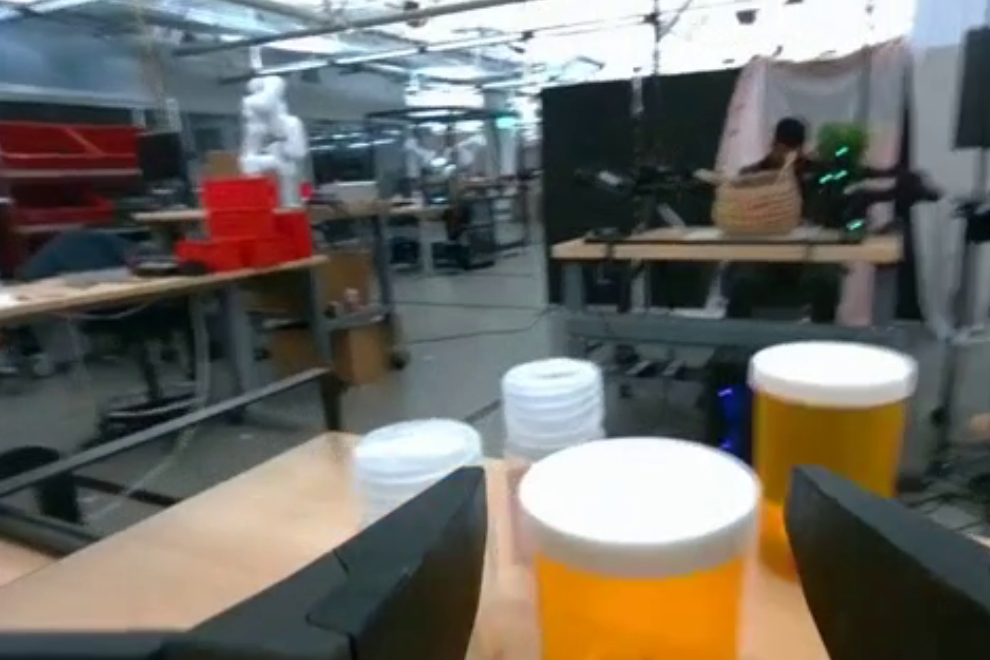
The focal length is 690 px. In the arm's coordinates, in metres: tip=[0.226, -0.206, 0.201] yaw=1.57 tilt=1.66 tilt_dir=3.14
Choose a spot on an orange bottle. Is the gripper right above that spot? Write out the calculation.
Orange bottle: pixel (642, 583)
Going straight down, the gripper lands at: (637, 559)
Gap right in the image ≈ 0.001 m
Gap up in the image ≈ 0.001 m
Image right, in the arm's axes = (cos(yaw), sin(yaw)) = (cos(1.57), sin(1.57)) = (0.001, 1.000)
Image up, in the arm's axes = (-sin(yaw), cos(yaw)) = (-1.000, 0.001)
Move = gap right × image right + gap up × image up = 0.001 × (0.001, 1.000) + 0.001 × (-1.000, 0.001) = (-0.001, 0.001) m
Goal = tip + move = (0.226, -0.206) + (-0.001, 0.001) = (0.225, -0.205) m
Distance to move = √((-0.001)² + 0.001²) = 0.001 m
Lined up (within 0.02 m)? 0.001 < 0.02, so yes
